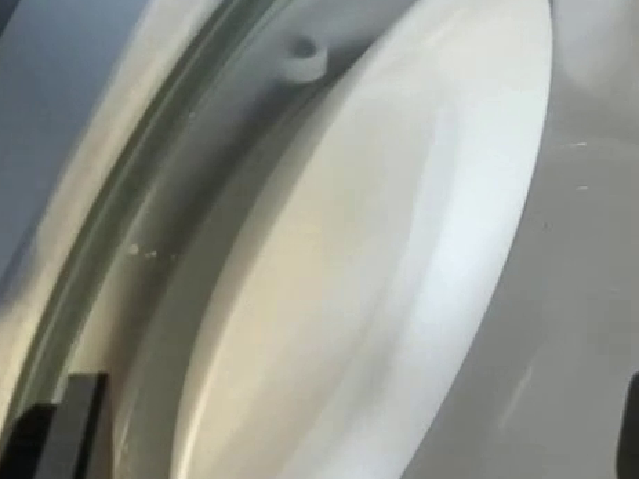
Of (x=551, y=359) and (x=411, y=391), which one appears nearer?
(x=411, y=391)

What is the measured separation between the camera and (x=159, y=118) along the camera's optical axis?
16.8cm

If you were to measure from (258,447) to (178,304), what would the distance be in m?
0.083

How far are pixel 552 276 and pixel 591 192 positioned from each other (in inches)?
1.44

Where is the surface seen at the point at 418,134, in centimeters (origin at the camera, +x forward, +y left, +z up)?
(26.5, -2.6, 2.8)

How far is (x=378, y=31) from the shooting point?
0.215 m

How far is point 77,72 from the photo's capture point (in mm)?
161

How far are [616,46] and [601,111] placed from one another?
3.7 centimetres

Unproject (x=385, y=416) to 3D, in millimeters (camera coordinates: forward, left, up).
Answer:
(307, -21, -57)

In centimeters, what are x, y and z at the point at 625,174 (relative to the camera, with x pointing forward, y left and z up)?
(39.6, -11.8, 2.5)

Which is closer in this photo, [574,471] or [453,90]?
[453,90]

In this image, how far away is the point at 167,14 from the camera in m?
0.165

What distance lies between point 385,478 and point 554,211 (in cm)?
15.1

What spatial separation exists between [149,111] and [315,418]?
0.143m

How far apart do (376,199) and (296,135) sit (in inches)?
2.81

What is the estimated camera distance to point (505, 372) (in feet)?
1.326

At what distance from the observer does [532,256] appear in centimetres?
40.9

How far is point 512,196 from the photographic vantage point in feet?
1.017

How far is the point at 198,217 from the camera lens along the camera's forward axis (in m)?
0.184

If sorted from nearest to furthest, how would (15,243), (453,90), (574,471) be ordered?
(15,243), (453,90), (574,471)

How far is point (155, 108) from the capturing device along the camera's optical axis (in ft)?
0.550

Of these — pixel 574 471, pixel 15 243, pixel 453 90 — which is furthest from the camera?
pixel 574 471

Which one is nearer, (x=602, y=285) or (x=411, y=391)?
(x=411, y=391)
